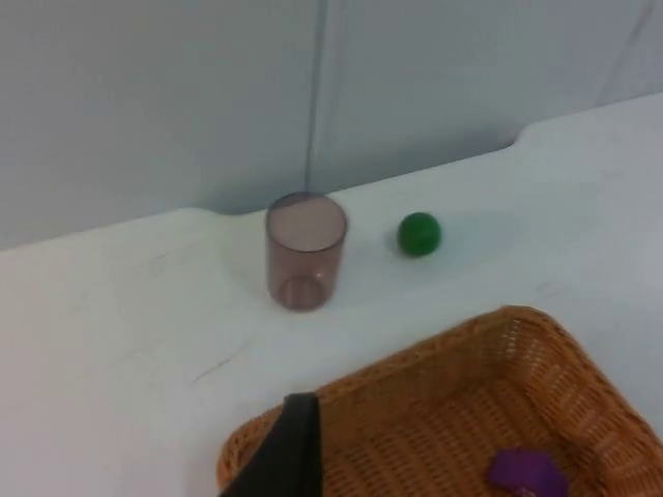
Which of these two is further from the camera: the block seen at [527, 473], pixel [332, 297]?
Comparing the block seen at [527, 473] with pixel [332, 297], the object at greater depth is pixel [332, 297].

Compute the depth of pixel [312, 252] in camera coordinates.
Pixel [312, 252] has a depth from the camera of 53.0 centimeters.

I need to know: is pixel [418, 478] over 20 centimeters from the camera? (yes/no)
Yes.

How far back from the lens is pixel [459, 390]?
Pixel [459, 390] has a depth from the camera of 54.8 centimeters.

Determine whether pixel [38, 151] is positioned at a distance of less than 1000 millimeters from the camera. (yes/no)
Yes.

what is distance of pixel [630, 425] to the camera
Pixel [630, 425] has a depth from the camera of 47.8 centimeters.

